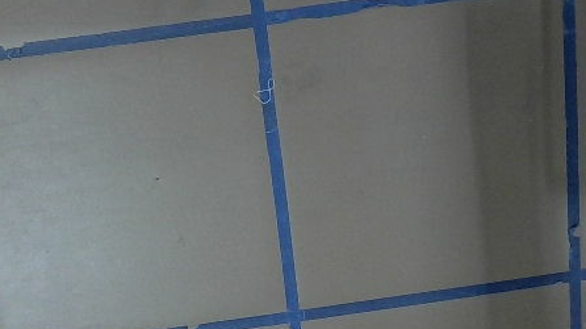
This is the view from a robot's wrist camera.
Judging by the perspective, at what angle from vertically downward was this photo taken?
12 deg
